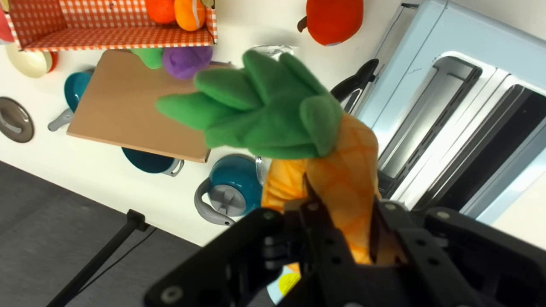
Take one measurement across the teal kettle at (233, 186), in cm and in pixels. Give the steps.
True size ~ 12.6 cm
Opposite edges: (197, 210), (256, 172)
Size in pixels = sqrt((256 - 197)**2 + (210 - 172)**2) = 70 px
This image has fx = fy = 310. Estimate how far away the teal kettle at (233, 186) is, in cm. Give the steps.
Depth = focal length * true size / size in pixels = 310 * 12.6 / 70 = 55.8 cm
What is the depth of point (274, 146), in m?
0.149
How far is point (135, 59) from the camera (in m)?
0.559
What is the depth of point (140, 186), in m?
0.728
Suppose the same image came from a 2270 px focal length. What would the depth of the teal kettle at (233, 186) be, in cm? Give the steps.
Depth = focal length * true size / size in pixels = 2270 * 12.6 / 70 = 408.6 cm
